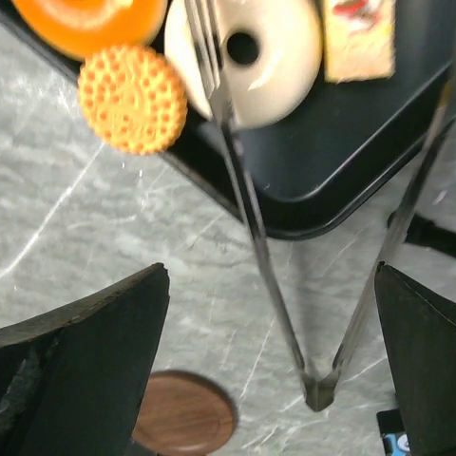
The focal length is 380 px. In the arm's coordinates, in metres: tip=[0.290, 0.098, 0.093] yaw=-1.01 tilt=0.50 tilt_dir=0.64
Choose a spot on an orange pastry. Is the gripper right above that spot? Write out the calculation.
Orange pastry: pixel (132, 99)
Going straight down, the gripper lands at: (280, 218)
Error right in the image ≈ -0.064 m
Error up in the image ≈ 0.064 m
Image right, in the arm's axes = (cos(yaw), sin(yaw)) = (cos(-1.01), sin(-1.01)) = (0.532, -0.847)
Image up, in the arm's axes = (-sin(yaw), cos(yaw)) = (0.847, 0.532)
Move = error right · image right + error up · image up = -0.064 · (0.532, -0.847) + 0.064 · (0.847, 0.532) = (0.020, 0.088) m
Target = tip + move = (0.290, 0.098) + (0.020, 0.088) = (0.310, 0.186) m
Distance to move = √(0.020² + 0.088²) = 0.090 m
Lined up (within 0.02 m)? 0.090 ≥ 0.02, so no
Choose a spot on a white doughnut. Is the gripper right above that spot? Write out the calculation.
White doughnut: pixel (272, 85)
Going straight down, the gripper lands at: (280, 218)
Error right in the image ≈ -0.003 m
Error up in the image ≈ 0.069 m
Image right, in the arm's axes = (cos(yaw), sin(yaw)) = (cos(-1.01), sin(-1.01)) = (0.532, -0.847)
Image up, in the arm's axes = (-sin(yaw), cos(yaw)) = (0.847, 0.532)
Move = error right · image right + error up · image up = -0.003 · (0.532, -0.847) + 0.069 · (0.847, 0.532) = (0.057, 0.039) m
Target = tip + move = (0.290, 0.098) + (0.057, 0.039) = (0.347, 0.137) m
Distance to move = √(0.057² + 0.039²) = 0.069 m
Lined up (within 0.02 m)? 0.069 ≥ 0.02, so no
